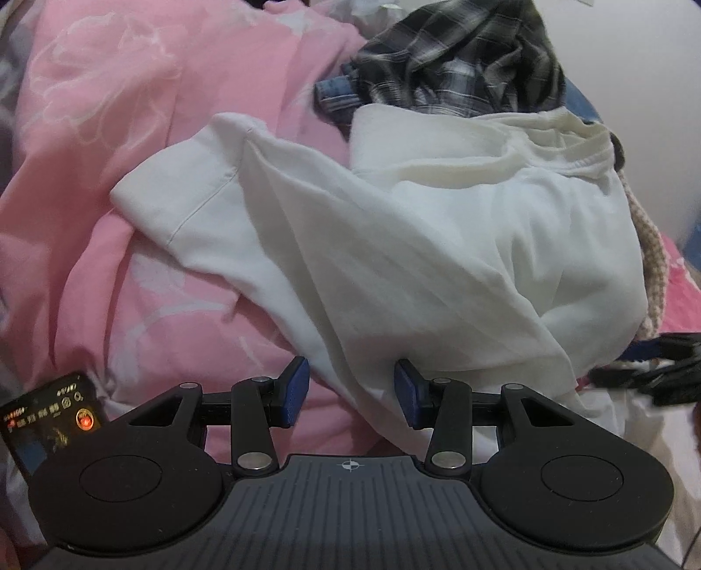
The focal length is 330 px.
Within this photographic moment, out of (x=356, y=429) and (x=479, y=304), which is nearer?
(x=479, y=304)

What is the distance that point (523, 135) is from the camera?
0.716ft

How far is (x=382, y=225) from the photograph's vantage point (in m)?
0.13

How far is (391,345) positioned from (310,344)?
4.3 centimetres

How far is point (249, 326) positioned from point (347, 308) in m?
0.05

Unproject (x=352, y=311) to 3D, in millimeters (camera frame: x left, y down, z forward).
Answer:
(1, 10, 138)

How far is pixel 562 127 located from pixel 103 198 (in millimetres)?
340

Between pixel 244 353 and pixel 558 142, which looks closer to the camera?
pixel 244 353

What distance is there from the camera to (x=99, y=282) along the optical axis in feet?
0.40

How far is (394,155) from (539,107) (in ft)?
0.63

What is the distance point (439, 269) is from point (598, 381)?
260 millimetres

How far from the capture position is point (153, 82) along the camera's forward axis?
0.13 meters

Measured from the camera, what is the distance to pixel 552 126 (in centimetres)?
22.1

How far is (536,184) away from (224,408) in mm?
234

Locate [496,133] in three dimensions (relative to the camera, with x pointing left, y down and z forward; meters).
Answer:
(-0.109, -0.118, 0.214)

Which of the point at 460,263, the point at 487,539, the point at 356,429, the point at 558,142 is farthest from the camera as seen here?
the point at 558,142

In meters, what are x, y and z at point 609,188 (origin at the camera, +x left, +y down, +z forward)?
(-0.217, -0.085, 0.206)

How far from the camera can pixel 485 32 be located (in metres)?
0.22

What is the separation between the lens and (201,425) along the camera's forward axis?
0.08 m

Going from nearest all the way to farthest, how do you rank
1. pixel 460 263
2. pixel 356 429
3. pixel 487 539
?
pixel 487 539, pixel 460 263, pixel 356 429

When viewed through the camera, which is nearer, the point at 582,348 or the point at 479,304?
the point at 479,304

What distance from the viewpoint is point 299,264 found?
0.523 feet

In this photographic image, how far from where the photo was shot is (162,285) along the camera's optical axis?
0.14 metres
